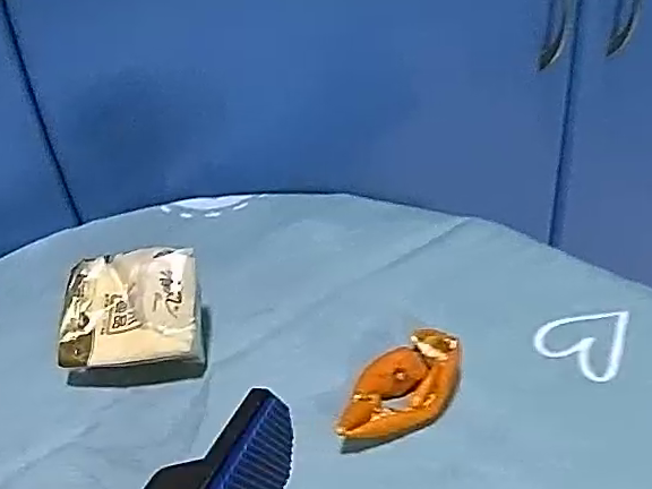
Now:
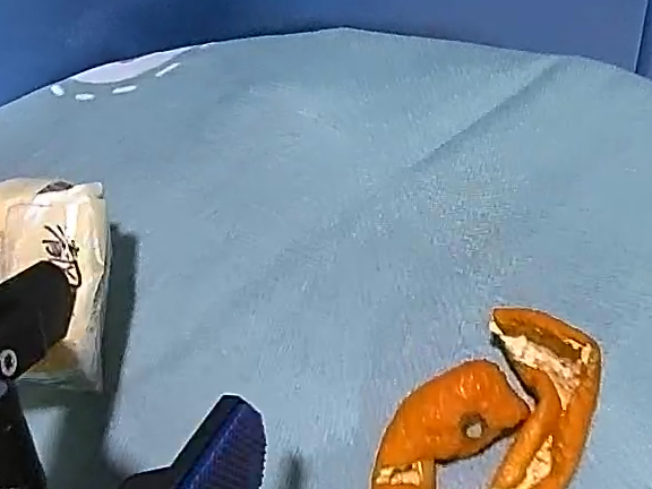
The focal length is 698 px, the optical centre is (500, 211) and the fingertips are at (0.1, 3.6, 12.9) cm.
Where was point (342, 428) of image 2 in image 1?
[330, 386]
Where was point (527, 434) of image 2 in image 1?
[426, 382]
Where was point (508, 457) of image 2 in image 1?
[416, 393]
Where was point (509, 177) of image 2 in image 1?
[428, 275]
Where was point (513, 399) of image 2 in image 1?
[420, 366]
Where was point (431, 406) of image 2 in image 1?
[381, 366]
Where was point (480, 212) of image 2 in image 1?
[410, 292]
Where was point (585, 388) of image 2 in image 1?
[452, 360]
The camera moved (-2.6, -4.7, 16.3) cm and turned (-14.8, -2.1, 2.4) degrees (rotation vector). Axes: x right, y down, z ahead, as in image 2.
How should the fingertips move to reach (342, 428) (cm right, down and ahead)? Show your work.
Same point in image 1: (330, 386)
Lens distortion: noticeable, but triangulation still works here
With the camera's turn undone = (330, 386) rotated by (14.8, 2.1, -2.4) degrees = (365, 208)
Parallax in y = 208 - 428 = -220 px
Pixels from centre = 208 - 211 = -3 px
Depth = (focal length * move down - pixels from centre * move ahead) / parallax = (698 * (-4.7) - (-3) * 16.3) / (-220) = (-3280.6 - (-48.9)) / (-220) = -3231.7 / (-220) = 14.7 cm
Right of the camera ~ -3.5 cm
Down from the camera ~ 4.8 cm
Offset = (right, down, depth) - fingertips = (-3.5, 4.8, 14.7) - (0.1, 3.6, 12.9) = (-3.6, 1.2, 1.8) cm
Would closing now pinch that exact spot? maybe
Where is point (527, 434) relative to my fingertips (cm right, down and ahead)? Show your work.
Same point in image 1: (426, 382)
Lens distortion: small
With the camera's turn undone = (426, 382) rotated by (14.8, 2.1, -2.4) degrees = (457, 200)
Parallax in y = 200 - 434 = -234 px
Pixels from centre = 200 - 211 = -11 px
Depth = (focal length * move down - pixels from centre * move ahead) / parallax = (698 * (-4.7) - (-11) * 16.3) / (-234) = (-3280.6 - (-179.3)) / (-234) = -3101.3 / (-234) = 13.3 cm
Right of the camera ~ 0.5 cm
Down from the camera ~ 4.4 cm
Offset = (right, down, depth) - fingertips = (0.5, 4.4, 13.3) - (0.1, 3.6, 12.9) = (0.4, 0.8, 0.4) cm
Would closing now pinch that exact spot? yes
